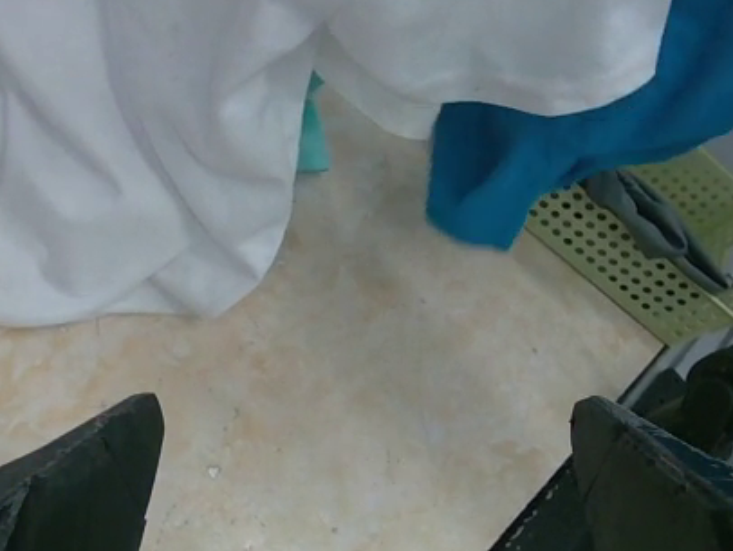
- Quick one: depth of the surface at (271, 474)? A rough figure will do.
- Around 46 cm.
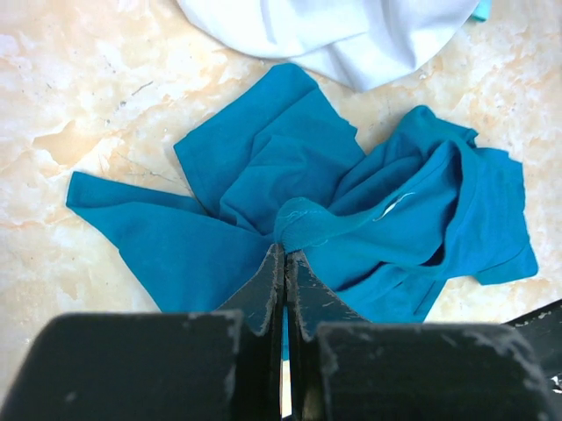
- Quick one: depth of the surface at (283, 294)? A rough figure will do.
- Around 10 cm.
